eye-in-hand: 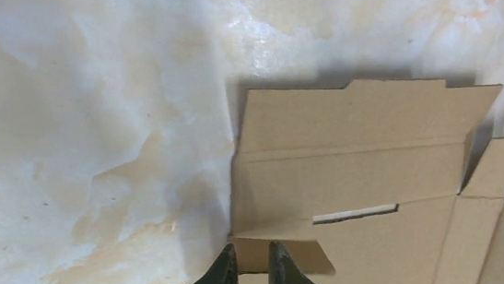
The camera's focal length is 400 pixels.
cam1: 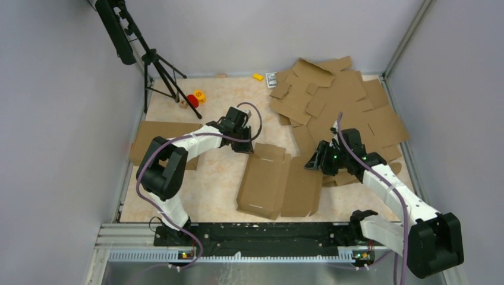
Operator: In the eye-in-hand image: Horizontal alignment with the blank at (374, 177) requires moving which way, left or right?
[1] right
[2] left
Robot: 1
